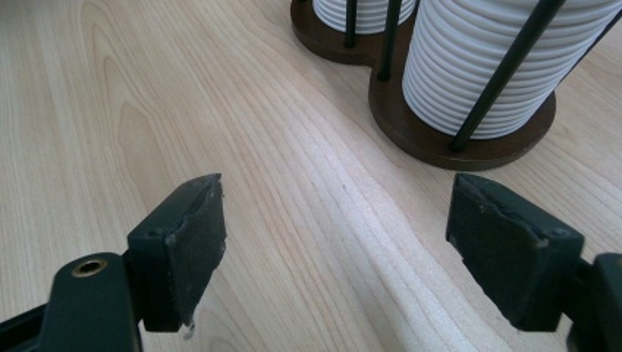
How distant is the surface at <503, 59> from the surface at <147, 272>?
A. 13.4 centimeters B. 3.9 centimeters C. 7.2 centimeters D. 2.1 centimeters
A
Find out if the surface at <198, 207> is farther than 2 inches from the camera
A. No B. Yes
B
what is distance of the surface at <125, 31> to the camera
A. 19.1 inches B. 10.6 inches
B
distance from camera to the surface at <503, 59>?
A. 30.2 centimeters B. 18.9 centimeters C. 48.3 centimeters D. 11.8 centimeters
D
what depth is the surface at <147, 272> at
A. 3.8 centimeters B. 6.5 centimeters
B
